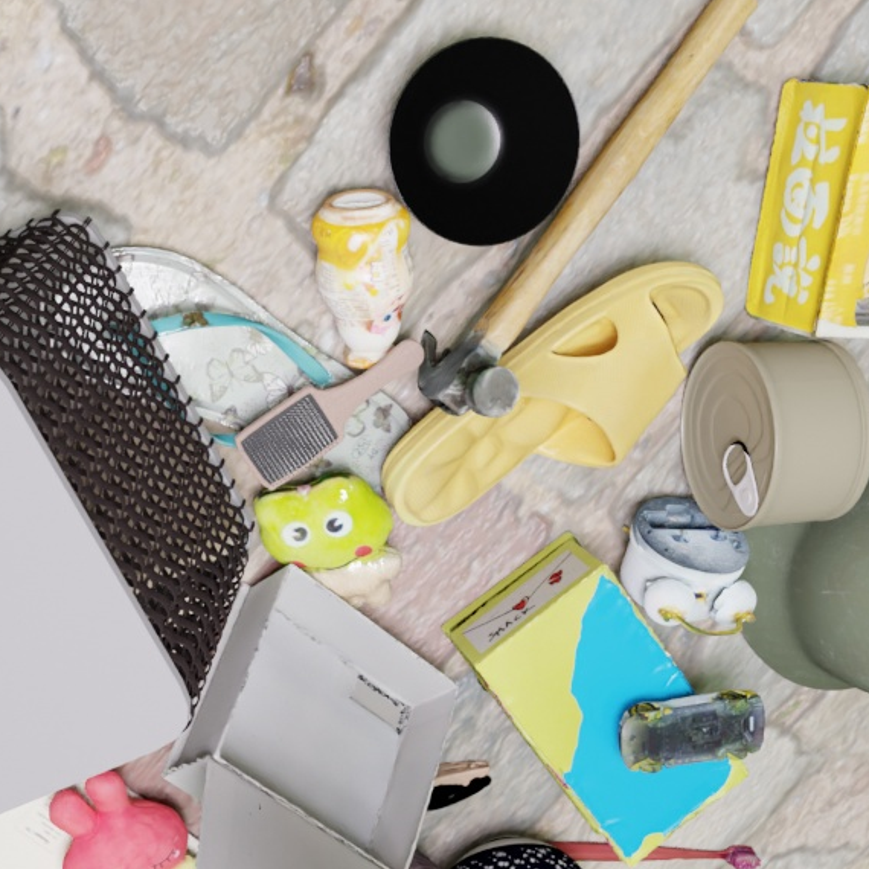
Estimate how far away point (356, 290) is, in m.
0.86
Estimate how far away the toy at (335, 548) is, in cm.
94.4
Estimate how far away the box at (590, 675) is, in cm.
101.3
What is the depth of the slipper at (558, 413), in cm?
92.0
